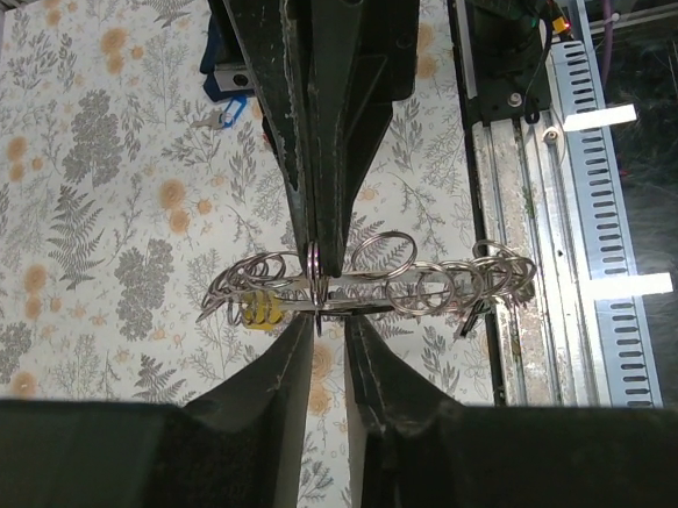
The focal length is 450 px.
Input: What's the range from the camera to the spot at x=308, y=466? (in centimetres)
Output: Roughly 46 centimetres
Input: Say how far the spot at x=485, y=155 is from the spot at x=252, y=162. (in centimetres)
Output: Roughly 27 centimetres
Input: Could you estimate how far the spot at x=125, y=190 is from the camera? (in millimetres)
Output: Roughly 606 millimetres
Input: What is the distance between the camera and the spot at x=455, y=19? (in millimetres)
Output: Roughly 524 millimetres
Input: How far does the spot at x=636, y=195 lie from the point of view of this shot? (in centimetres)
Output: Roughly 43 centimetres
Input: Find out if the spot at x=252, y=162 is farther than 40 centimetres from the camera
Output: Yes
